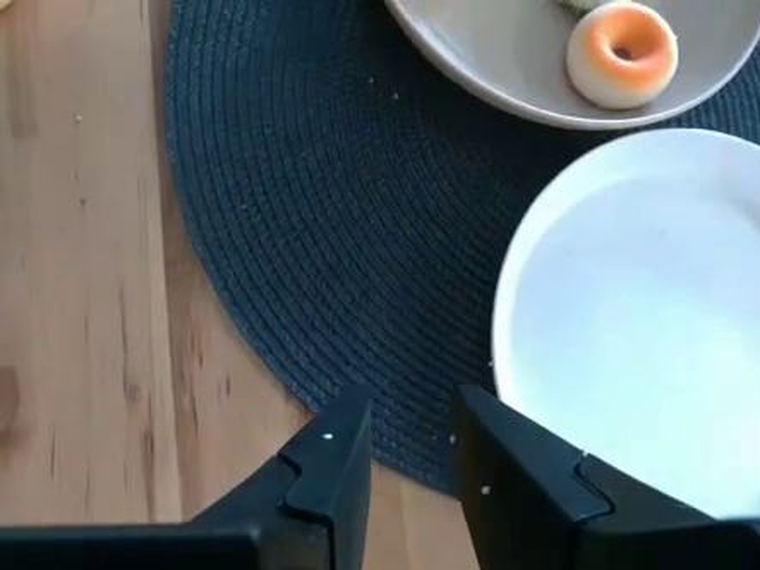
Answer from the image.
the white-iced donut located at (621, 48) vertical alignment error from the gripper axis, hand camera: up 78 mm
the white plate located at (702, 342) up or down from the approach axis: down
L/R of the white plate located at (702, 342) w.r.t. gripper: right
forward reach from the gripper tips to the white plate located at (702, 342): 138 mm
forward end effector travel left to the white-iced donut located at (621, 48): 178 mm
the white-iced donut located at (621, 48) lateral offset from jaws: right 103 mm
